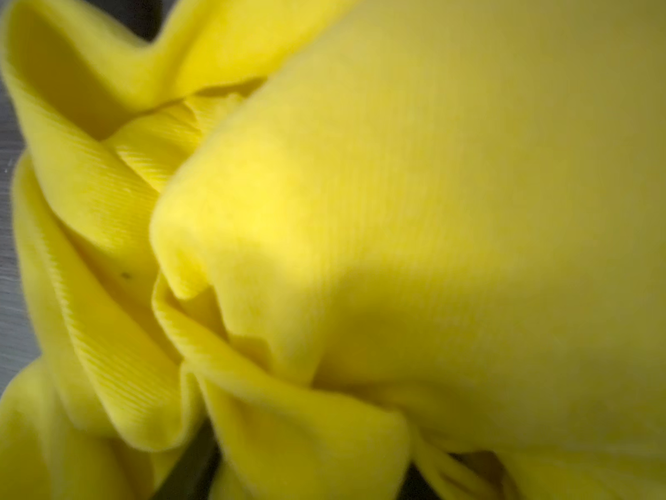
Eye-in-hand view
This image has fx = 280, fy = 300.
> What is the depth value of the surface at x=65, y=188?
around 62 mm
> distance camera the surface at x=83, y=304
around 66 mm
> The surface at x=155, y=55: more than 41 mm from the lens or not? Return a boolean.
true
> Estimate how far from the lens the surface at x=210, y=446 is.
around 63 mm
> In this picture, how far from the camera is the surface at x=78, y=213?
around 64 mm
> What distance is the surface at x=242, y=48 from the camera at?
around 65 mm
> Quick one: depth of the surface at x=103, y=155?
around 62 mm
